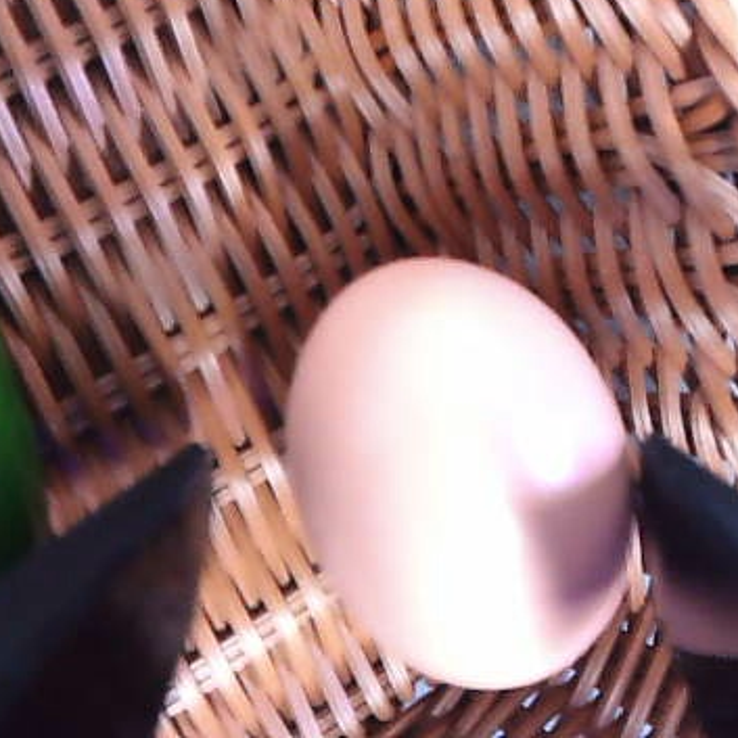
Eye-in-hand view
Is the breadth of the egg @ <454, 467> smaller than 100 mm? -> yes
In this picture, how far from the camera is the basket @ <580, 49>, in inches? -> Its depth is about 5 in.
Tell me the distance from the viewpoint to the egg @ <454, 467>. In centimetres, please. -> Somewhere near 11 cm.
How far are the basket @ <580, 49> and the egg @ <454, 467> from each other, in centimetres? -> roughly 5 cm
